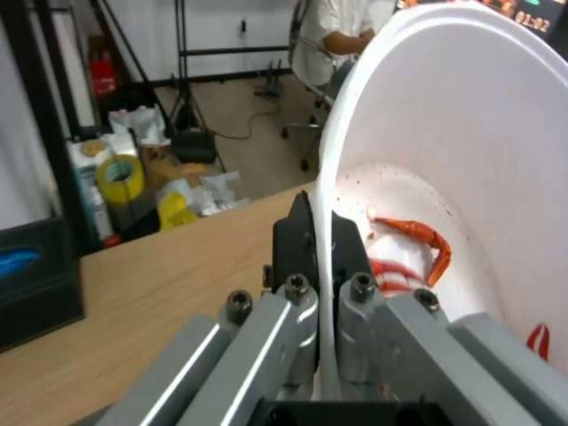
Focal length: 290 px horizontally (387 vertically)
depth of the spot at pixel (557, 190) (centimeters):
20
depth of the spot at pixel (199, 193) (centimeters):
173
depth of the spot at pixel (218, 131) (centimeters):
245
